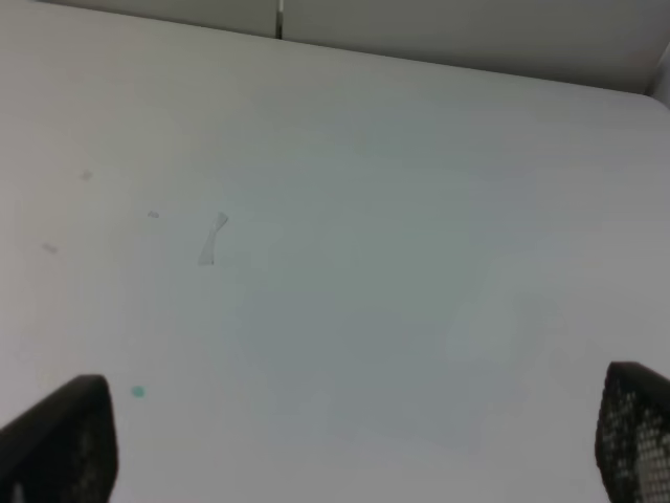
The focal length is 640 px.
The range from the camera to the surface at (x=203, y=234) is 48.2cm.
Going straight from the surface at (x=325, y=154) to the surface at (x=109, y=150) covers 17.8cm.
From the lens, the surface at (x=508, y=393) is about 42.6cm away.
